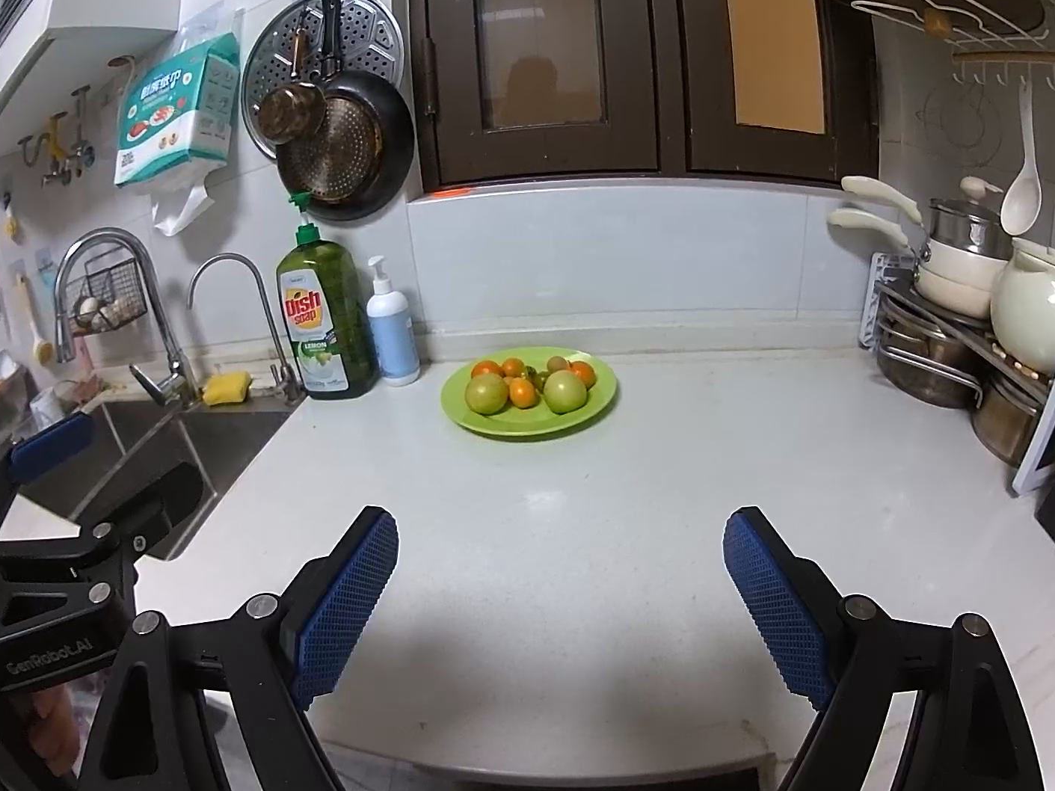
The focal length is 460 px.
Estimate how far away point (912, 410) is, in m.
0.49
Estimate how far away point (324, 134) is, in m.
0.51
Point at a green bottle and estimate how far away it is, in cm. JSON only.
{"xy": [315, 278], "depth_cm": 52.9}
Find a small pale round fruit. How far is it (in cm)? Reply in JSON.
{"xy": [485, 396], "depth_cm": 53.1}
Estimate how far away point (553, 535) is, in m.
0.38
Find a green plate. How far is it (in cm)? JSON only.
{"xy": [514, 424], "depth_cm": 52.4}
